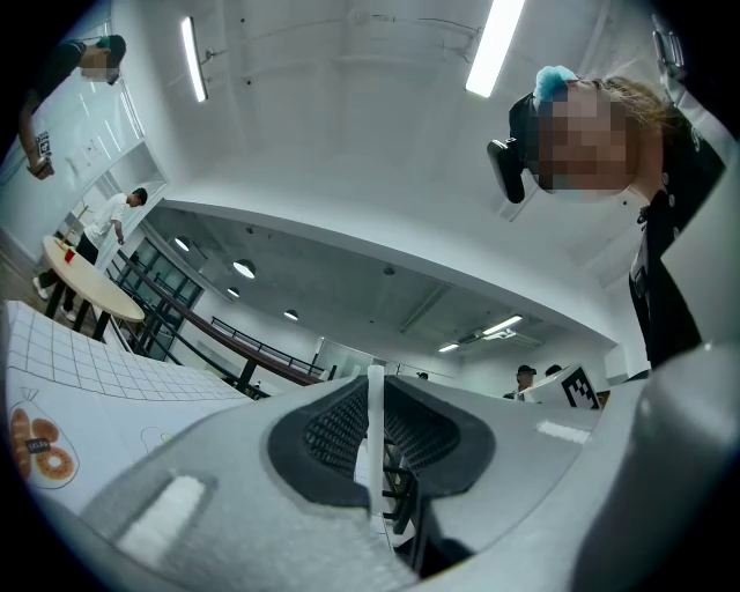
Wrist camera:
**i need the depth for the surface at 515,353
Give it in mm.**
4031 millimeters

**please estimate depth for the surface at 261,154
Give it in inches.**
91.9 inches

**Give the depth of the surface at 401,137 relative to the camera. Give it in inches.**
72.1 inches

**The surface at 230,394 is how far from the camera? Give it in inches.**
25.7 inches

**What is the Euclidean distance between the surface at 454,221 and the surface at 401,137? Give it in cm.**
134.7 centimeters

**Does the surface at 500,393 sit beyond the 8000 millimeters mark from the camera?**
no

